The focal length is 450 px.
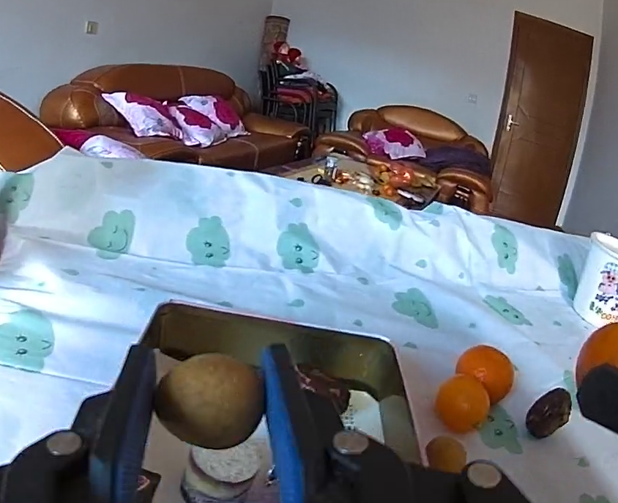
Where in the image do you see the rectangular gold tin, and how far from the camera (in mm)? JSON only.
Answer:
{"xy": [375, 353], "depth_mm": 279}

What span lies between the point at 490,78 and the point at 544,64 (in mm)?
628

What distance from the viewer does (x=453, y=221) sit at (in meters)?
0.542

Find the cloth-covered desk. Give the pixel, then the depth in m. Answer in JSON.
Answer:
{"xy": [148, 272], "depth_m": 0.379}

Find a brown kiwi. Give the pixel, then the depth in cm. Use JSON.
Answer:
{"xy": [211, 402], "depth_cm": 10.2}

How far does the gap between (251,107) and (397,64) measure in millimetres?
1583

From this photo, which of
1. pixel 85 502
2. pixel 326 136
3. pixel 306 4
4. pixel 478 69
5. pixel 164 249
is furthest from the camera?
pixel 306 4

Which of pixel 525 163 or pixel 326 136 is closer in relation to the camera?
pixel 326 136

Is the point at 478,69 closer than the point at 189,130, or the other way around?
the point at 189,130

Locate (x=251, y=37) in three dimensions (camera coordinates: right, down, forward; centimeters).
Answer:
(-51.5, -221.7, 426.7)

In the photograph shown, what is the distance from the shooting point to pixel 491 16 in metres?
3.804

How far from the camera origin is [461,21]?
3920 mm

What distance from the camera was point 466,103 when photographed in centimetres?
414.7

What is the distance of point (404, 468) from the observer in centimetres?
7.6

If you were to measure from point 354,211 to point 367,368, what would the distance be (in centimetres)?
24.9

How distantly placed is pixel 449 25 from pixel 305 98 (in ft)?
5.612

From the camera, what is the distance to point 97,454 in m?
0.069

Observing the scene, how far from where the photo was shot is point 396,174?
2390 millimetres

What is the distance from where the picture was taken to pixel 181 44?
333.7 centimetres

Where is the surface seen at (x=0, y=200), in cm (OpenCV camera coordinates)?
(-31.1, -5.3, 37.6)
